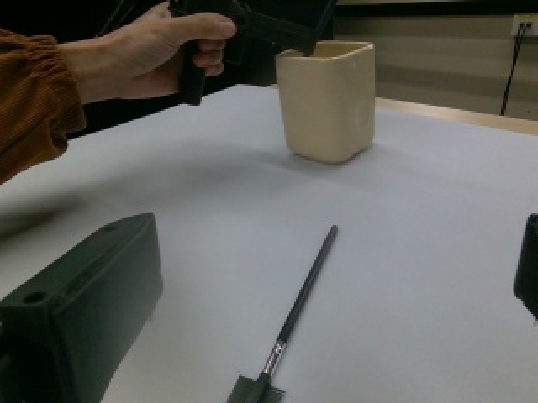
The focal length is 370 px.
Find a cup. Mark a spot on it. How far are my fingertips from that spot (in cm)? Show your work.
Where the fingertips would meet: pixel (332, 228), depth ≈ 11.2 cm
Cup: pixel (327, 79), depth ≈ 33.6 cm
Ahead = object depth − fingertip depth = 33.6 − 11.2 = 22.4 cm
Right of the fingertips ≈ 1.3 cm
Down from the fingertips ≈ -12.1 cm
Distance = √(ahead² + right² + down²) = √(22.4² + 1.3² + (-12.1)²) = 25.5 cm
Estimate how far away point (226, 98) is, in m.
0.653
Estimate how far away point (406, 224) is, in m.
0.290
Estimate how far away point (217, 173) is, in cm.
40.0
